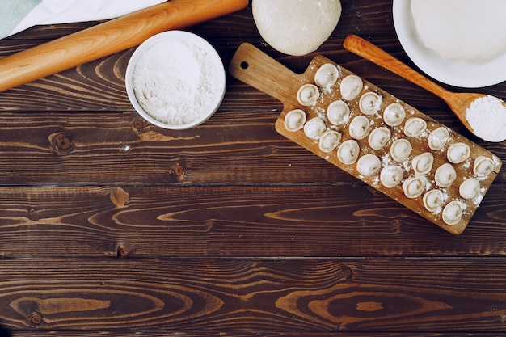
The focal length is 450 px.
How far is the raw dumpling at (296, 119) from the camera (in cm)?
70.5
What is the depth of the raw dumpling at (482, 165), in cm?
69.2
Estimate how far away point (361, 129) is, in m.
0.701
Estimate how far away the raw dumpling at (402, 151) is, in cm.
69.8
